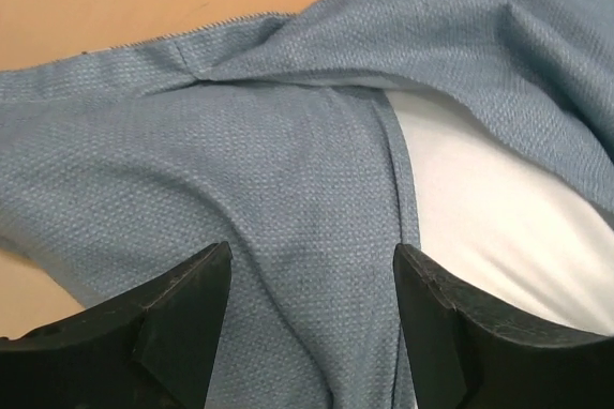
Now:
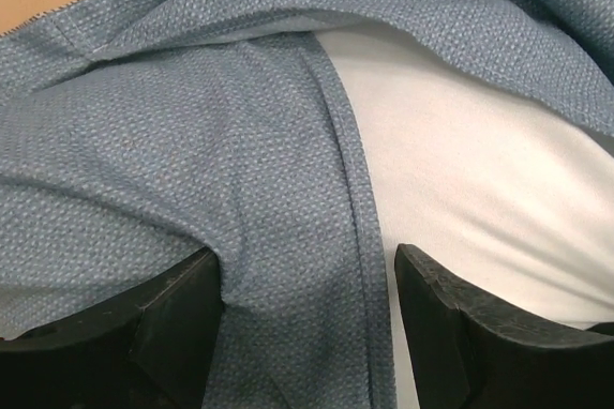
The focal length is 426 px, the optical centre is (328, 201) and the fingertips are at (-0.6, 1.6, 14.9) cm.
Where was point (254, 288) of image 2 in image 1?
[321, 290]
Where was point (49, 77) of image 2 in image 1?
[161, 85]
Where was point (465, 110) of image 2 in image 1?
[501, 174]
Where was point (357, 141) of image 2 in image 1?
[411, 184]
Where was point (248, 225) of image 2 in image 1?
[319, 236]
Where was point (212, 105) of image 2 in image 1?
[299, 134]
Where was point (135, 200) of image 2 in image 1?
[225, 196]
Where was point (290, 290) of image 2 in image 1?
[346, 297]
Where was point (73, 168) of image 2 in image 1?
[186, 161]
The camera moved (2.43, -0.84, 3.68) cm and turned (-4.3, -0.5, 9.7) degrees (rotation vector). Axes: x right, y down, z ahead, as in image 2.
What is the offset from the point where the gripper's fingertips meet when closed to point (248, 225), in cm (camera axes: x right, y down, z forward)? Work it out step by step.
Match in image 1: (319, 236)
Lens distortion: small
Without the rotation = (319, 236) rotated by (4.3, 0.5, -9.7) degrees = (326, 205)
Disparity in x = 326 - 248 = 78 px
Pixels from centre = 326 - 328 = -2 px
Depth = (focal length · move right - pixels from centre · move ahead) / disparity = (426 · 2.43 - (-2) · 3.68) / 78 = (1035.18 - (-7.36)) / 78 = 1042.54 / 78 = 13.4 cm
Right of the camera = (x - centre x) · depth / focal length = (248 - 328) · 13.4 / 426 = -2.5 cm
Down from the camera = (y - centre y) · depth / focal length = (225 - 201) · 13.4 / 426 = 0.8 cm
From the fingertips = (right, down, depth) - fingertips = (-2.5, 0.8, 13.4) - (-0.6, 1.6, 14.9) = (-1.9, -0.8, -1.5) cm
Between the fingers? maybe
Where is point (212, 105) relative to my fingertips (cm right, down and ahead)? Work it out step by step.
Match in image 1: (299, 134)
Lens distortion: small
Without the rotation = (299, 134) rotated by (4.3, 0.5, -9.7) degrees = (289, 107)
Disparity in x = 289 - 212 = 77 px
Pixels from centre = 289 - 328 = -39 px
Depth = (focal length · move right - pixels from centre · move ahead) / disparity = (426 · 2.43 - (-39) · 3.68) / 77 = (1035.18 - (-143.52)) / 77 = 1178.7 / 77 = 15.3 cm
Right of the camera = (x - centre x) · depth / focal length = (212 - 328) · 15.3 / 426 = -4.2 cm
Down from the camera = (y - centre y) · depth / focal length = (105 - 201) · 15.3 / 426 = -3.4 cm
From the fingertips = (right, down, depth) - fingertips = (-4.2, -3.4, 15.3) - (-0.6, 1.6, 14.9) = (-3.6, -5.0, 0.4) cm
Between the fingers? no
